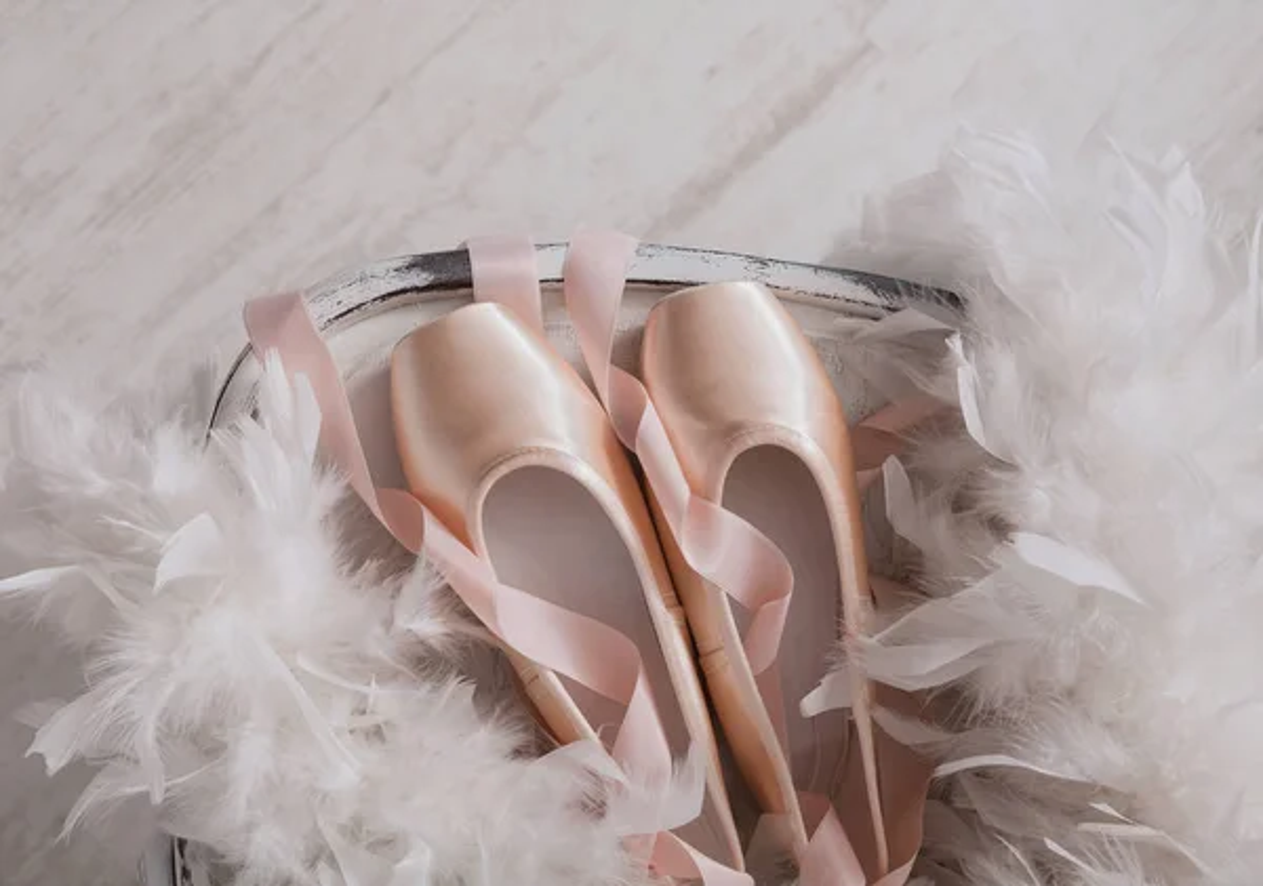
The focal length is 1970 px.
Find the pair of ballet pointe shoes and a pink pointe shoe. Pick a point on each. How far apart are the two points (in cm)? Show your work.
Pair of ballet pointe shoes: at (632, 562), depth ≈ 72.2 cm
Pink pointe shoe: at (815, 520), depth ≈ 73.3 cm
Gap in the image plane ≈ 7.0 cm
Depth gap = 73.3 - 72.2 = 1.1 cm
Distance = √(gap in the image plane² + depth gap²) = √(7.0² + 1.1²) = 7.1 cm
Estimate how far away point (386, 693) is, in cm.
66.6
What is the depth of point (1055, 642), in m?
0.673
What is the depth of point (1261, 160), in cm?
88.0
